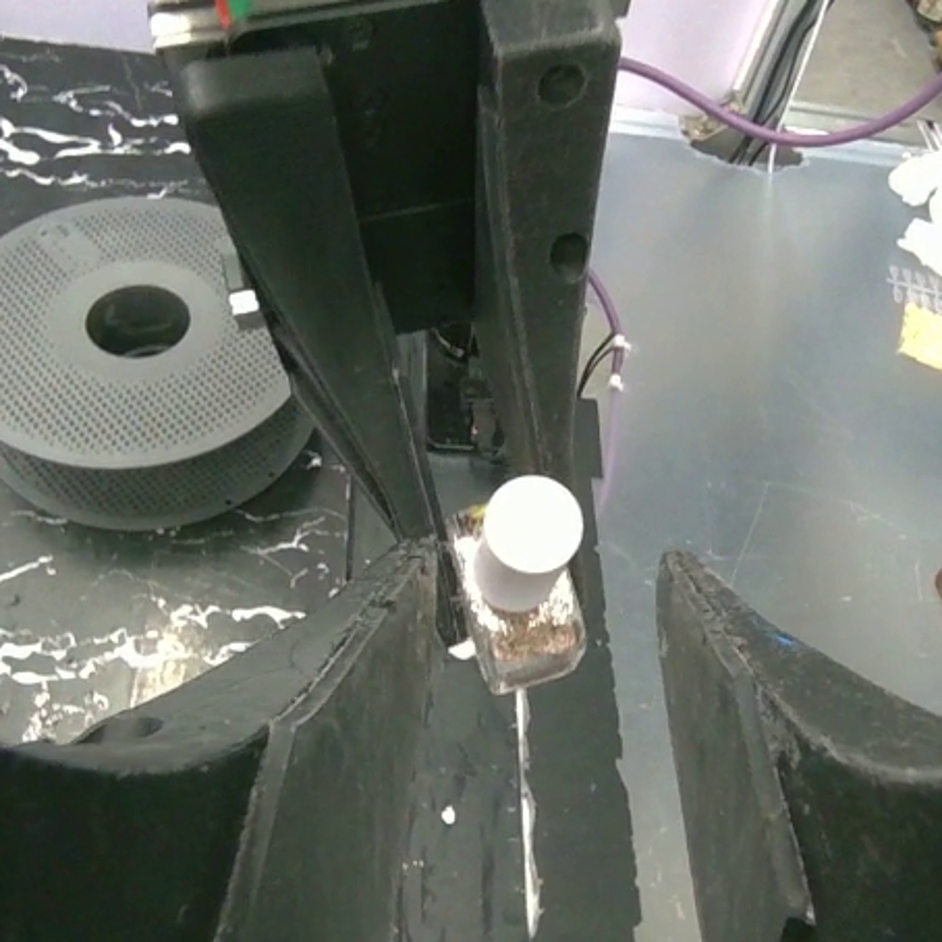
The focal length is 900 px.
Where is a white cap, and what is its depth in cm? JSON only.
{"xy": [530, 538], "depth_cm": 13.9}
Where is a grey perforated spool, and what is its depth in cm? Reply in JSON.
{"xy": [121, 393], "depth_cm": 47.0}
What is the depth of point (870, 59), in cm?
249.7
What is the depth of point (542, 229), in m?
0.163
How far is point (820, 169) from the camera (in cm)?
82.9
